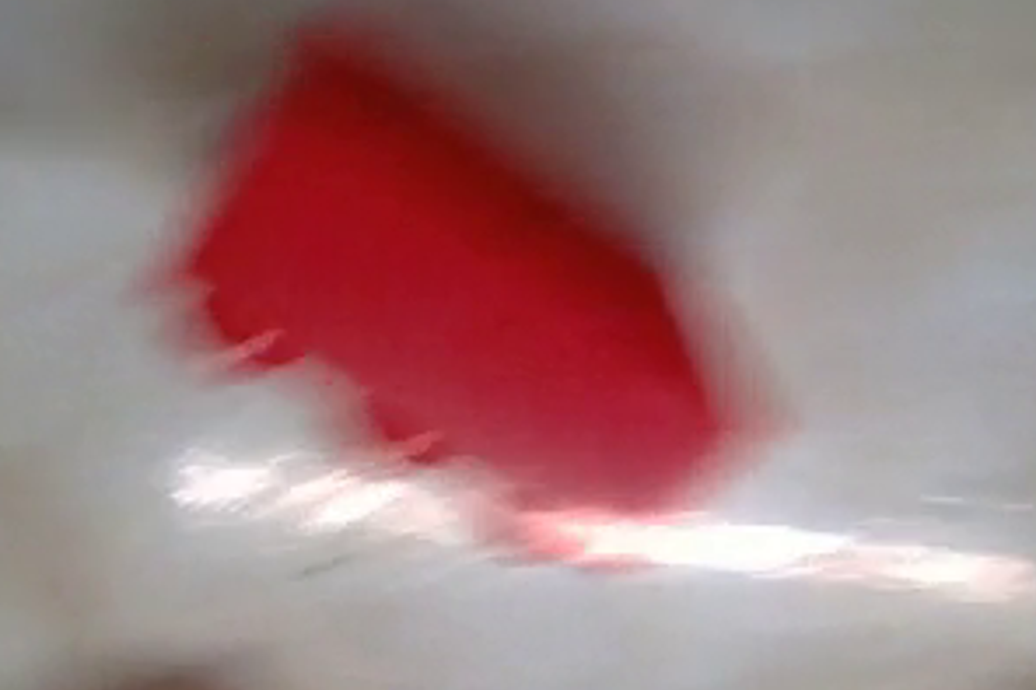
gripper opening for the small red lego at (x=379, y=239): 1.1 inches
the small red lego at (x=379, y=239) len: 1.8 inches
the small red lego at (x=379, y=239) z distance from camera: 4.2 inches
